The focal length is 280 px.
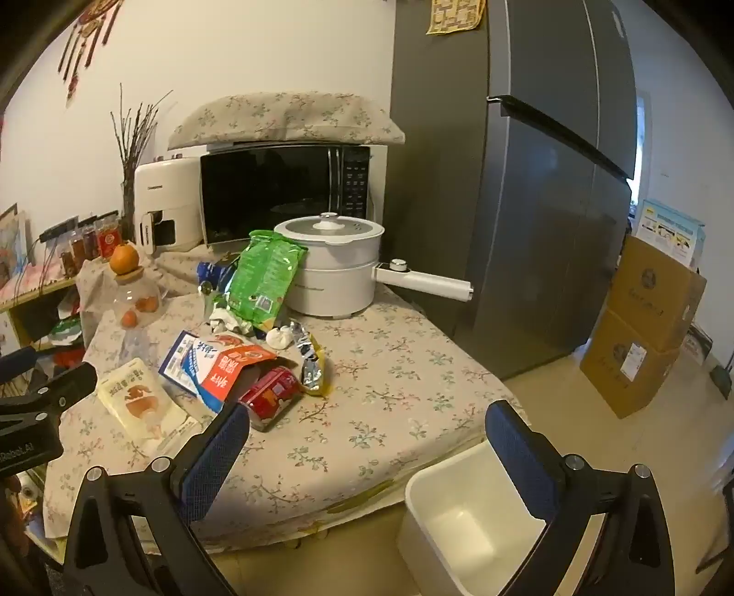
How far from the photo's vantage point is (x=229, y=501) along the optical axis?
241 mm

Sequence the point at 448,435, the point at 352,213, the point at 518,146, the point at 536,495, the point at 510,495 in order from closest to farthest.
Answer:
the point at 536,495
the point at 448,435
the point at 510,495
the point at 518,146
the point at 352,213

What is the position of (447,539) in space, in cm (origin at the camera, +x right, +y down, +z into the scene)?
(16.2, 44.8, 43.9)

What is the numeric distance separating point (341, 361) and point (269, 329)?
0.470 ft

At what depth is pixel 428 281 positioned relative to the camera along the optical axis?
0.55 m

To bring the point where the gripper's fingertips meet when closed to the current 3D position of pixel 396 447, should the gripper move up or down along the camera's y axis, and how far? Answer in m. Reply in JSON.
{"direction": "down", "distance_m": 0.121}

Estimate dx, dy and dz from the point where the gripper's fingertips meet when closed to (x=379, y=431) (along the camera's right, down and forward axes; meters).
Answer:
(0.013, 0.106, 0.221)

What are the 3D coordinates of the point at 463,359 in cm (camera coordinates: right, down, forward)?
(17.3, 6.7, 49.2)

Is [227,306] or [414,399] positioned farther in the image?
[227,306]

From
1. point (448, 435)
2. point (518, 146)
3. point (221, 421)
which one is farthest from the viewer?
point (518, 146)

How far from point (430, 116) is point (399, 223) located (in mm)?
397

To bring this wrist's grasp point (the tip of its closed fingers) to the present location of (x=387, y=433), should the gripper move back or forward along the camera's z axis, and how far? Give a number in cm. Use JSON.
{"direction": "forward", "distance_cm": 21.9}

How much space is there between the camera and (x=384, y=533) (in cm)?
46.8

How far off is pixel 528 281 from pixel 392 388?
0.49m

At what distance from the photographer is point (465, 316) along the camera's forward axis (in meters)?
0.68

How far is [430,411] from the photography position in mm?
383

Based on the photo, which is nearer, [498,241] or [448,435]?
[448,435]

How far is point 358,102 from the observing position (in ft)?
1.82

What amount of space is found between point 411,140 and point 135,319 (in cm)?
93.8

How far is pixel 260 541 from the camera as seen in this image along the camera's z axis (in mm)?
293

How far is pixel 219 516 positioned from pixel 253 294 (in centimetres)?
38.1

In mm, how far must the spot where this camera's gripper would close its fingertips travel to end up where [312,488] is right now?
222

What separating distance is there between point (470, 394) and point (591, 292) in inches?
33.40

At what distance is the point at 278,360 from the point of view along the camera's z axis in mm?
447

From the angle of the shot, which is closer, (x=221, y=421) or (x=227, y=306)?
(x=221, y=421)

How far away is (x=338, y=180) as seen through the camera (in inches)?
26.02

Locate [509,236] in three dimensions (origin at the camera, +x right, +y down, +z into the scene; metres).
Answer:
(0.314, -0.192, 0.554)
